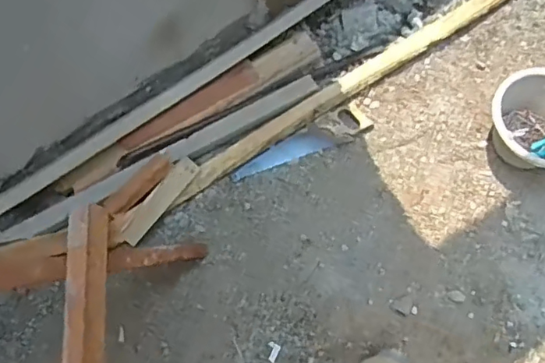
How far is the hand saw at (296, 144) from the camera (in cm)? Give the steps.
Endpoints: (231, 178), (366, 115)
Actual size ≈ 41.1 cm
Apparent size = √((366 - 231)² + (178 - 115)²) = 149 px
Focal length ≈ 530 px
Distance from the camera = focal length × actual size / apparent size = 530 × 41.1 / 149 = 146.2 cm
